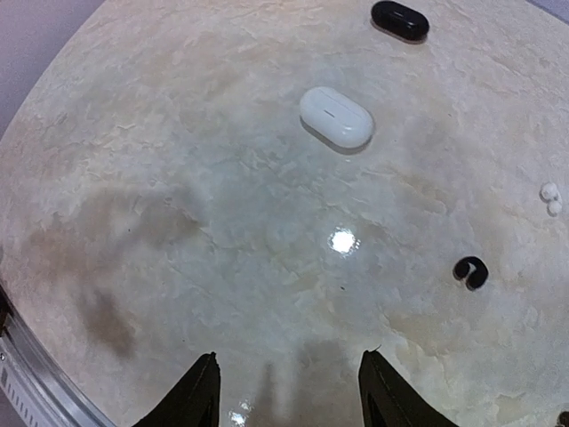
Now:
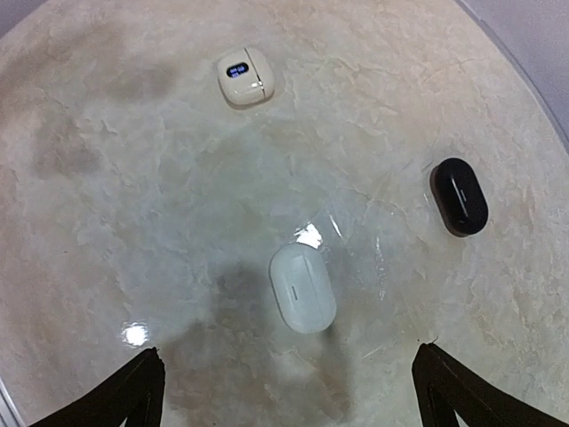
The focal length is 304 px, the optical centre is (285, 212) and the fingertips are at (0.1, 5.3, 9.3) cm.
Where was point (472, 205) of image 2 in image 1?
[409, 16]
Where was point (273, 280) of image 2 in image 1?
[306, 120]
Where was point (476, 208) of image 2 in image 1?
[414, 16]
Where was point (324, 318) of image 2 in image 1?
[363, 118]
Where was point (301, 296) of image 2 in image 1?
[336, 113]
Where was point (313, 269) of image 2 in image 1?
[332, 94]
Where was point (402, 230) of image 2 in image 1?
[377, 58]
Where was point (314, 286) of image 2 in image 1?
[341, 103]
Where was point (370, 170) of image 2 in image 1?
[328, 40]
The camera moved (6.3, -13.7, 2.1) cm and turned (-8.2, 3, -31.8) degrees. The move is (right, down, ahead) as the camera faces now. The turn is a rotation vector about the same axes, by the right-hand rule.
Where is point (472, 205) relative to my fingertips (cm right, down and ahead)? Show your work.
Same point in image 1: (409, 16)
Lens distortion: too large to triangulate
Depth by eye ≈ 21.7 cm
Right of the camera ≈ 15.3 cm
Down from the camera ≈ -0.5 cm
Offset = (right, down, depth) − fingertips = (15.3, -0.5, 21.7) − (0.1, 5.3, 9.3) = (15.2, -5.8, 12.4) cm
Is that point where the fingertips would close? no
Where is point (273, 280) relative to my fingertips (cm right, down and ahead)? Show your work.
Same point in image 1: (306, 120)
Lens distortion: small
With the camera's turn undone = (306, 120) rotated by (8.2, -3, 31.8) degrees = (351, 95)
Parallax in y = 95 − 280 = -185 px
Pixels from centre = 95 − 212 = -117 px
Depth = (focal length × move down − pixels from centre × move ahead) / parallax = (304 × (-13.7) − (-117) × 2.1) / (-185) = (-4164.8 − (-245.7)) / (-185) = -3919.1 / (-185) = 21.2 cm
Right of the camera = (x − centre x) × depth / focal length = (273 − 285) × 21.2 / 304 = -0.8 cm
Down from the camera = (y − centre y) × depth / focal length = (280 − 212) × 21.2 / 304 = 4.7 cm
Offset = (right, down, depth) − fingertips = (-0.8, 4.7, 21.2) − (0.1, 5.3, 9.3) = (-0.9, -0.6, 11.9) cm
Is that point where the fingertips would close? no
